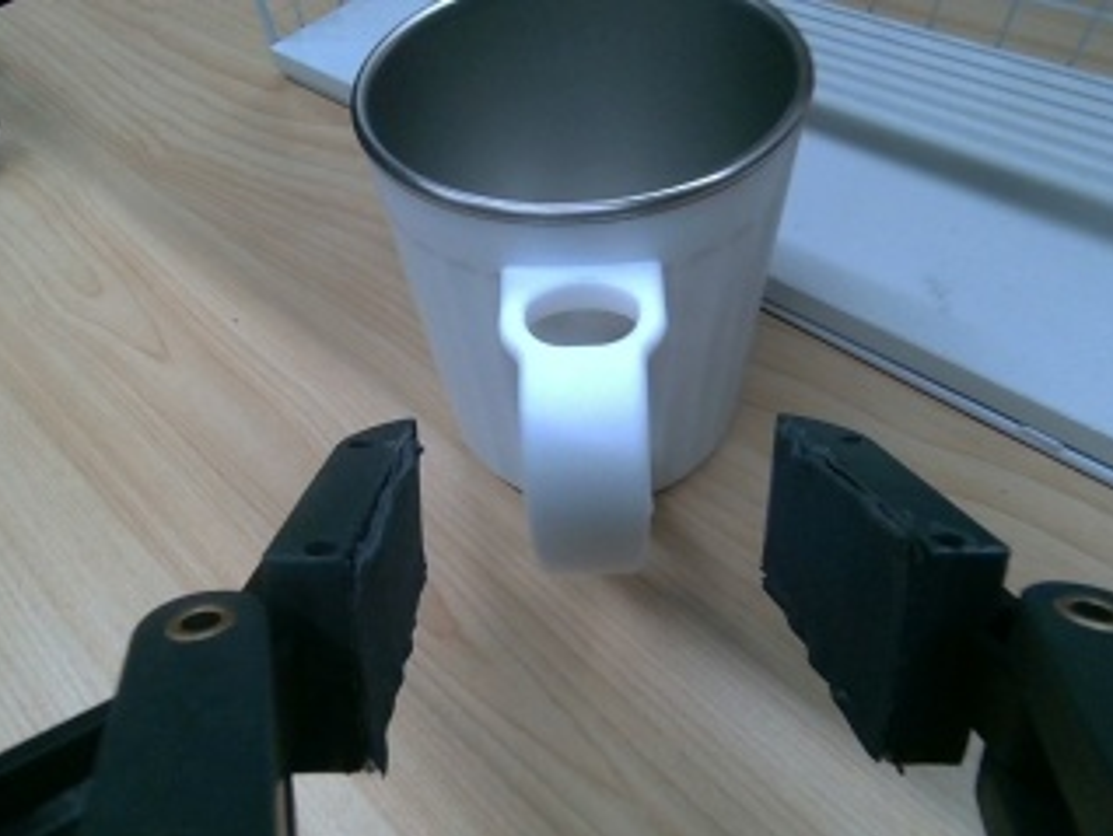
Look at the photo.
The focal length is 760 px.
Operator: narrower than 1.3 inches, the white handle seen at column 579, row 313? Write 1 for yes and 0 for no.
Robot: 1
Operator: Could you work out the distance between the mug seen at column 544, row 271 and the white handle seen at column 579, row 313?
Robot: 0.4 inches
Operator: Length of the white handle seen at column 579, row 313?
Robot: 2.0 inches
